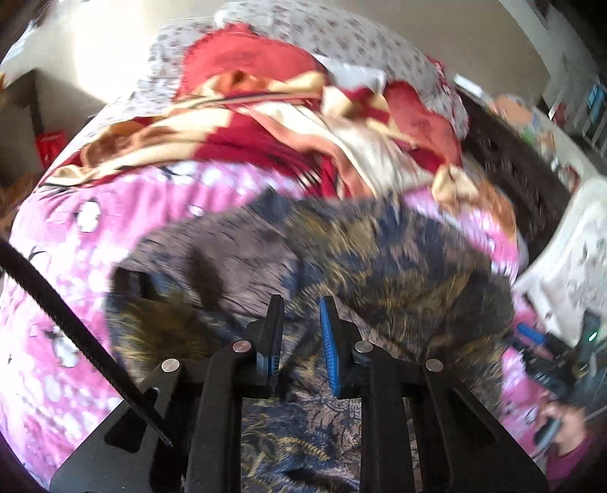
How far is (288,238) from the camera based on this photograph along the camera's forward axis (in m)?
0.199

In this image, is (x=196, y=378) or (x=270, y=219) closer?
(x=196, y=378)

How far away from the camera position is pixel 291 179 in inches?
10.24

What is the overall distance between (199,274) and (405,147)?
1.158ft

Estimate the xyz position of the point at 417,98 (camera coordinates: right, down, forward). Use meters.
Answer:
(0.451, -0.586, 0.688)

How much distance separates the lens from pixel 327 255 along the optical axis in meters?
0.205

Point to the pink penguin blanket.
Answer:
(68, 235)

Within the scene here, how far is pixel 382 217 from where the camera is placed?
0.250 metres

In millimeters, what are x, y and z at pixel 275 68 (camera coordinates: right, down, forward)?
(-61, -424, 430)

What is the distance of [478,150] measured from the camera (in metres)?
0.899

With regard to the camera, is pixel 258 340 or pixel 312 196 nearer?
pixel 258 340

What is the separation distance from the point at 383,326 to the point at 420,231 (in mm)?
132

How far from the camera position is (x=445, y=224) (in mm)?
283

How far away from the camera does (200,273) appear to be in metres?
0.167

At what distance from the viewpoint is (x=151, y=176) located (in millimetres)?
204

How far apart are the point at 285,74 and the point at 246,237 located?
1.537ft

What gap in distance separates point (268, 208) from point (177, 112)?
28.3 centimetres

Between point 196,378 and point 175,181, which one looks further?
point 175,181
